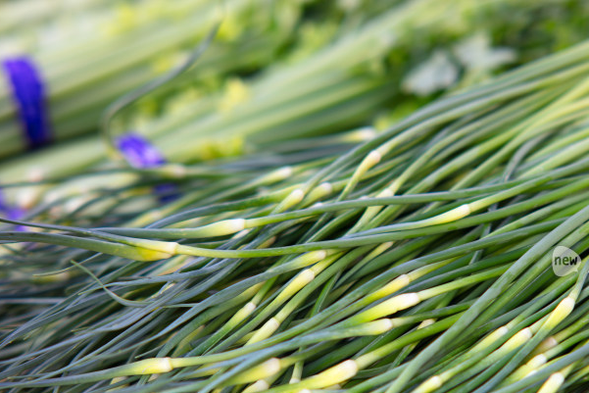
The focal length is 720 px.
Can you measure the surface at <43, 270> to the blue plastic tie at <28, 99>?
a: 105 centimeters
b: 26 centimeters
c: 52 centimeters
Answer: b
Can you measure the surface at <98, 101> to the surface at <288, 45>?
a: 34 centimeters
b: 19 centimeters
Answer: b
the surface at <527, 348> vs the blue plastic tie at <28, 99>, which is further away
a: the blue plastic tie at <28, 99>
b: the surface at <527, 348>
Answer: a
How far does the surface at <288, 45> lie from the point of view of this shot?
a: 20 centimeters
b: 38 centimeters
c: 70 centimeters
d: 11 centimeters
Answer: c
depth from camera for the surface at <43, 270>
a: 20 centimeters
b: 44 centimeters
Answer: b
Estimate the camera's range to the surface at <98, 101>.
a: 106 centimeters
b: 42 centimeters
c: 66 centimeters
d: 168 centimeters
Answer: c
